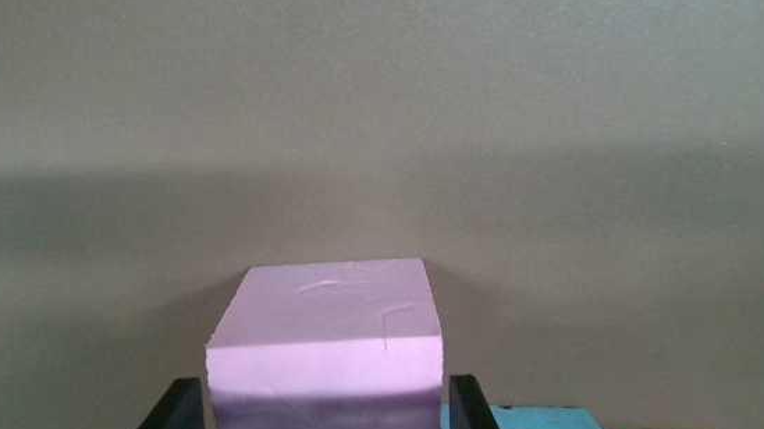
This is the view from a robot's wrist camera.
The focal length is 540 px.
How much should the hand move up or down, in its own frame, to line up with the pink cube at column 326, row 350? up by 0.022 m
